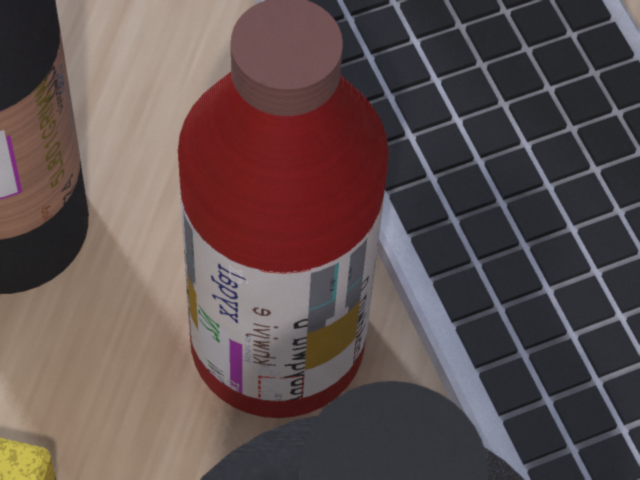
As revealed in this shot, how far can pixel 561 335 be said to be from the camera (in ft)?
2.08

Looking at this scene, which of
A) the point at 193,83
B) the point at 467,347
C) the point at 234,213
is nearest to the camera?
the point at 234,213

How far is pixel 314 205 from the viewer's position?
1.692ft

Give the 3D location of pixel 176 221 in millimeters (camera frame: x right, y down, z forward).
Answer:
(-52, -7, 668)

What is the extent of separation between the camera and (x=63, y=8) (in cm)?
71.2

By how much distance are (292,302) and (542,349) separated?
0.11m

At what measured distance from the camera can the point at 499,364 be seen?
2.063 ft

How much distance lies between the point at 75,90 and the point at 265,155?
207 mm

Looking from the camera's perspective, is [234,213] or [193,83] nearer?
[234,213]

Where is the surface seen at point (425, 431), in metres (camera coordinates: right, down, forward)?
(0.017, 0.031, 0.294)

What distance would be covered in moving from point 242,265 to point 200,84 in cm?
17.4

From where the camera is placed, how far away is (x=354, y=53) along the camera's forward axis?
0.69 metres

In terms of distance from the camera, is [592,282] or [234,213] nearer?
[234,213]

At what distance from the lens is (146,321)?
64.8 centimetres

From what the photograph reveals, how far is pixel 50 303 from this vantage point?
650 mm

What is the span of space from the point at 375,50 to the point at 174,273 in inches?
4.54

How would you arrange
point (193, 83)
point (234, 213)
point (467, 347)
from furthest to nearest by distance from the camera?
point (193, 83), point (467, 347), point (234, 213)

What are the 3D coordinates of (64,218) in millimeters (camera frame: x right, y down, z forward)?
(-88, -7, 630)

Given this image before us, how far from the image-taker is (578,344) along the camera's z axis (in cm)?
63.3

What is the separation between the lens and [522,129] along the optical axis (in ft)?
2.21

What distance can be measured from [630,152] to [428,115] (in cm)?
7.5
